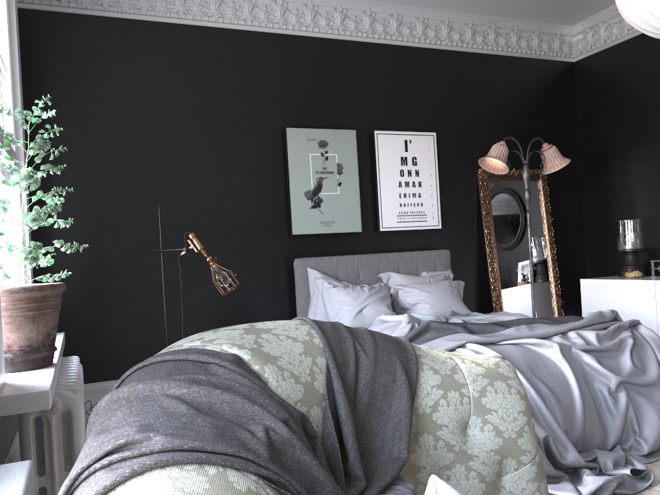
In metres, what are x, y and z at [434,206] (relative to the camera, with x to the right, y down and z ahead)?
(1.13, -0.45, 6.41)

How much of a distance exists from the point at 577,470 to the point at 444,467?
200cm

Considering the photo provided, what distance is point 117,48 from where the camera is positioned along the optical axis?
206 inches

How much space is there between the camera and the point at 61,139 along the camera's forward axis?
503 cm

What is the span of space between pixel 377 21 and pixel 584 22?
2.68 meters

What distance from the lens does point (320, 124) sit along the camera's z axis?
5976 millimetres

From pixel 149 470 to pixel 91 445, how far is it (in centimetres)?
14

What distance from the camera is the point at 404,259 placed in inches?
241

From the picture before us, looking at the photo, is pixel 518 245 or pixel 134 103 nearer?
pixel 134 103

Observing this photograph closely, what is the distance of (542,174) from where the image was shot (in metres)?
6.99

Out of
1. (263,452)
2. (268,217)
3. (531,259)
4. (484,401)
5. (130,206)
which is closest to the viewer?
(263,452)

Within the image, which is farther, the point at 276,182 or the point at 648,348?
the point at 276,182

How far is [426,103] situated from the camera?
6.48 metres

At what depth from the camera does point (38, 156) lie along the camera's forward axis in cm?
244

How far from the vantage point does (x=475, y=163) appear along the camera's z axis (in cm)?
671

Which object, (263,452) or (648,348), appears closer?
(263,452)

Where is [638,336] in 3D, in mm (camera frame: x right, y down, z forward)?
(2085, 599, 3978)

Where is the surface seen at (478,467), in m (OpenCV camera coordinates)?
(0.42, 0.61, 1.64)

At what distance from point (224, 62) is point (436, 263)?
9.64 feet

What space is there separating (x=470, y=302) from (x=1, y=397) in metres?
5.41

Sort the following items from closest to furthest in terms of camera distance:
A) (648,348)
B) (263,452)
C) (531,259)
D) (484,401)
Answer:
(263,452) < (484,401) < (648,348) < (531,259)

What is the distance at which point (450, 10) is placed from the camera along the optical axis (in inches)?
255

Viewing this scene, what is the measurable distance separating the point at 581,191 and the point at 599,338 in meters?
3.87
